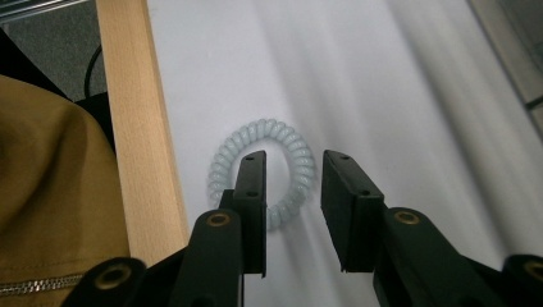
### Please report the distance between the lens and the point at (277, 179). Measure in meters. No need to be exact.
0.14 meters

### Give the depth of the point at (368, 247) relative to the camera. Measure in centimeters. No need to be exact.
7 centimeters

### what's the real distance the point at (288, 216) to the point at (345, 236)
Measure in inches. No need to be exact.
2 inches

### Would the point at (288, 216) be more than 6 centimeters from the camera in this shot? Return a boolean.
true

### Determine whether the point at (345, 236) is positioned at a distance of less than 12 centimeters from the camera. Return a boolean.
true

